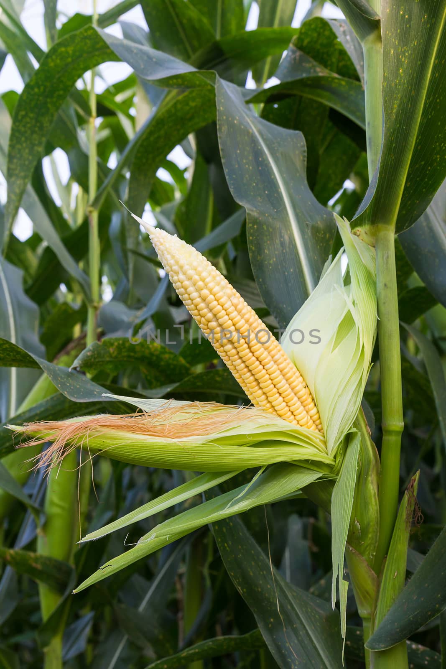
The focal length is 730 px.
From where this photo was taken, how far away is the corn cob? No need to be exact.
48 cm

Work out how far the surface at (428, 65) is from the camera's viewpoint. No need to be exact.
51 cm

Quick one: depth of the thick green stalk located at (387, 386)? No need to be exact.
51 cm

